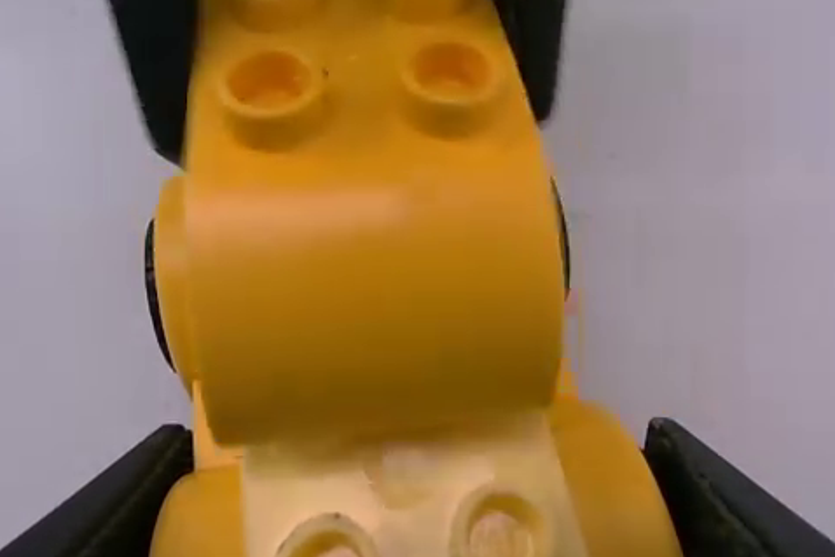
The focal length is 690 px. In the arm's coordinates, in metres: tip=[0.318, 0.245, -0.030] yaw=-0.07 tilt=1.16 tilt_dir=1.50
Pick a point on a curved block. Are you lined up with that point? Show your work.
Curved block: pixel (376, 290)
Where the gripper would land if lowered straight down: (417, 463)
Error right in the picture: about -0.003 m
Error up in the picture: about 0.000 m
Picture right, in the arm's axes = (cos(yaw), sin(yaw)) = (cos(-0.07), sin(-0.07)) = (0.998, -0.070)
Picture up, in the arm's axes = (-sin(yaw), cos(yaw)) = (0.070, 0.998)
Move = error right * picture right + error up * picture up = -0.003 * (0.998, -0.070) + 0.000 * (0.070, 0.998) = (-0.003, 0.000) m
Goal = tip + move = (0.318, 0.245) + (-0.003, 0.000) = (0.315, 0.245) m
Distance to move = sqrt((-0.003)^2 + 0.000^2) = 0.003 m
Lined up (within 0.02 m)? 0.003 < 0.02, so yes
